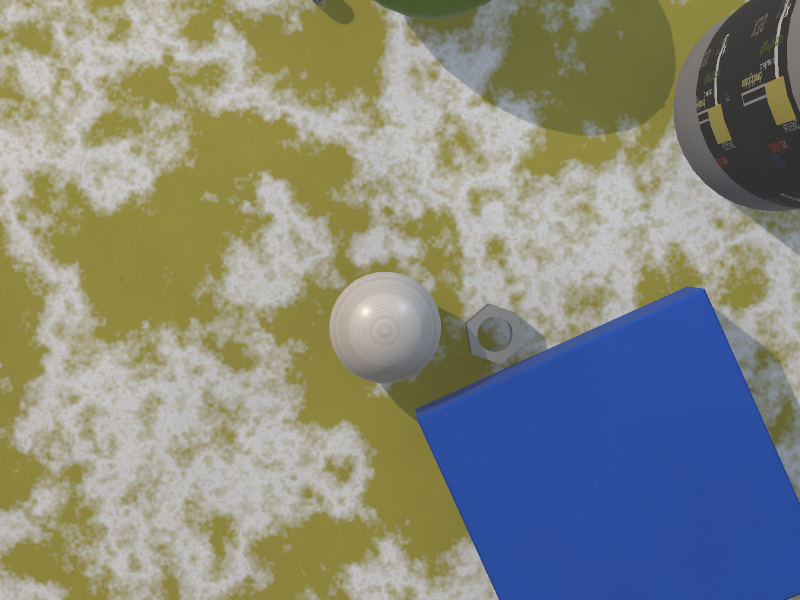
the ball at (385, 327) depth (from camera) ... 47.6 centimeters
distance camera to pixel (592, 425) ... 48.6 centimeters
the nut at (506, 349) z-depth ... 50.6 centimeters
